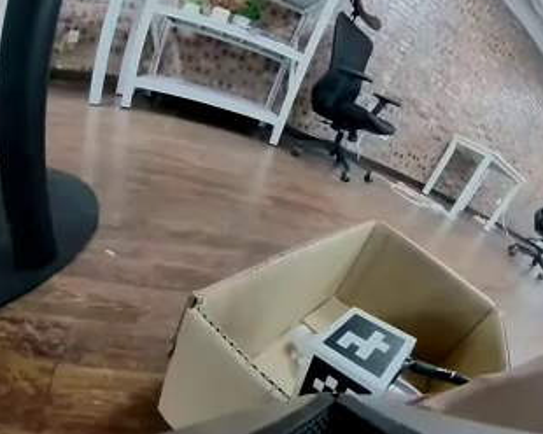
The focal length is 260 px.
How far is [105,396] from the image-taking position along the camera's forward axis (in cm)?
27.4

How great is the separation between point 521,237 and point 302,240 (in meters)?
5.08

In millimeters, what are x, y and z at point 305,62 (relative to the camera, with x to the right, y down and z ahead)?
(175, -958, 1548)

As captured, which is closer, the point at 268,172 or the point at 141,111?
the point at 268,172

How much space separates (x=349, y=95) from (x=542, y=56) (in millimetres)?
2978

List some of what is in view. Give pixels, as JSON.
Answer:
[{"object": "open cardboard box", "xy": [247, 352]}]

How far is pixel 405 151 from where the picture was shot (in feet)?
8.44

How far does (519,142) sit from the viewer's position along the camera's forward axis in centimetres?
259.4

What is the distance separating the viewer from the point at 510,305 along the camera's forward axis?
2.912 ft

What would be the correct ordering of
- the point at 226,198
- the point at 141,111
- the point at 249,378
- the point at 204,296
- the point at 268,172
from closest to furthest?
the point at 249,378
the point at 204,296
the point at 226,198
the point at 268,172
the point at 141,111

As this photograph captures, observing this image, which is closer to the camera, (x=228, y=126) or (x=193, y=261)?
(x=193, y=261)

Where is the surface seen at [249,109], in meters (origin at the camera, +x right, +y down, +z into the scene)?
(-0.151, -0.685, 1.691)

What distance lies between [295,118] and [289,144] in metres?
0.42

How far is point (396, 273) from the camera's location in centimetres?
46.3

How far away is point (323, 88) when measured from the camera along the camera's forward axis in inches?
64.75

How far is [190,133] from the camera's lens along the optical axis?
142.0 cm

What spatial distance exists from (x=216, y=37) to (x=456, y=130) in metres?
2.53

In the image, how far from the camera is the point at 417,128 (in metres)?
2.46
